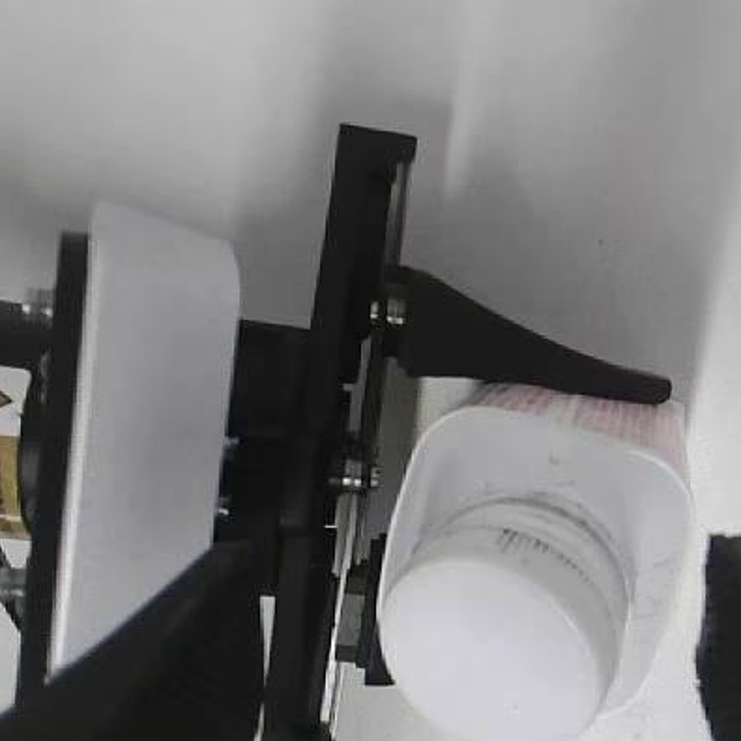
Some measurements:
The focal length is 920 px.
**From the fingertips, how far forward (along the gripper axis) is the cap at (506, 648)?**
16 millimetres

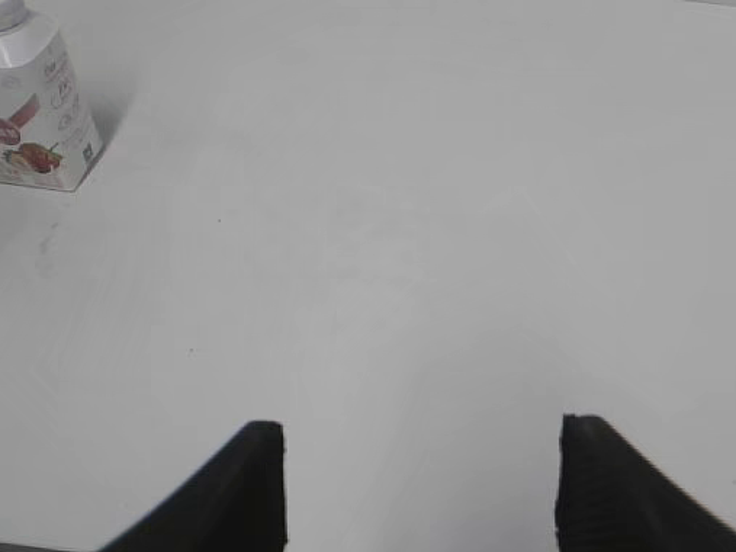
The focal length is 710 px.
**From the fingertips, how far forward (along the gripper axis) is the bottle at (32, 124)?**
304 millimetres

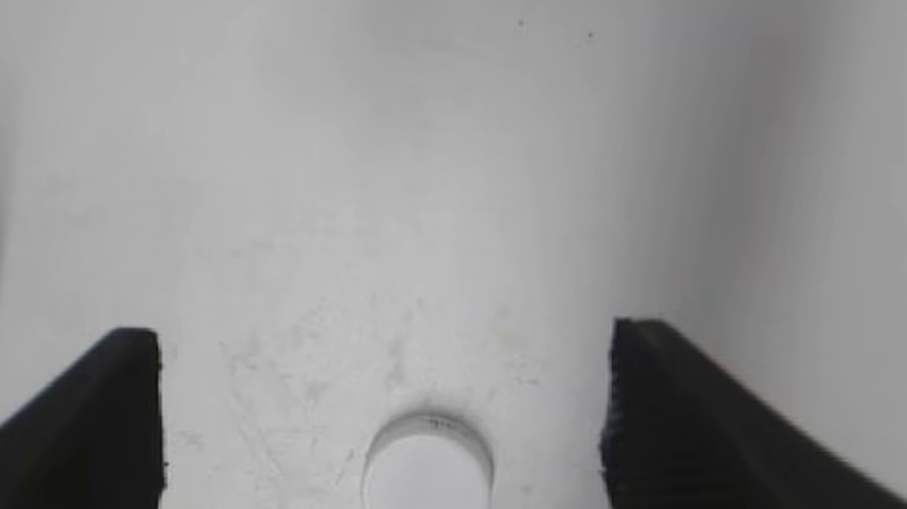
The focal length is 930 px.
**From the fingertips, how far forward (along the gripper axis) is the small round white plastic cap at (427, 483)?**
120 millimetres

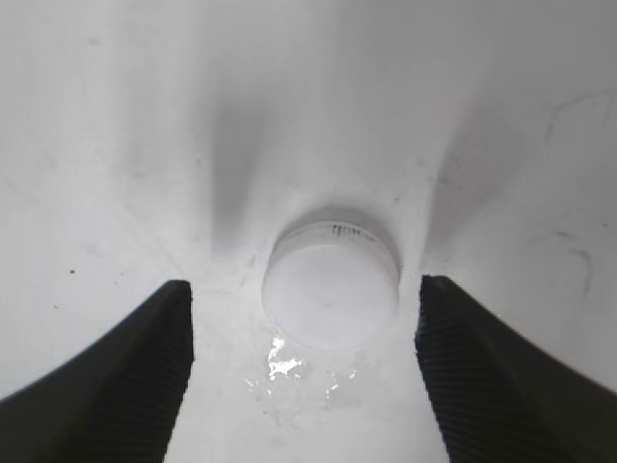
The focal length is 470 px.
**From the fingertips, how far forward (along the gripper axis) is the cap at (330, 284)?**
10 millimetres

